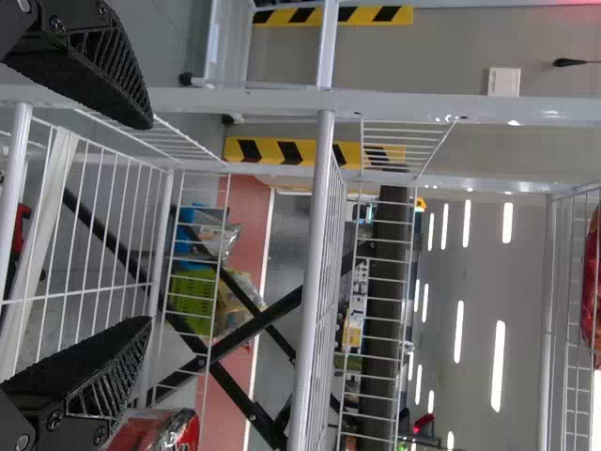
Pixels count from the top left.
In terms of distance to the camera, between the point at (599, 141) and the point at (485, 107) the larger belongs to the point at (599, 141).
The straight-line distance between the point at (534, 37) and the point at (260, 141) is 3.9 feet.
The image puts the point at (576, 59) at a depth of 4.7 feet.
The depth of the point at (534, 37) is 4.8 feet.
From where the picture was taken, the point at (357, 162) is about 5.2 feet away.
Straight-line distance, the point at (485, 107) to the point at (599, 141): 5.0 feet.
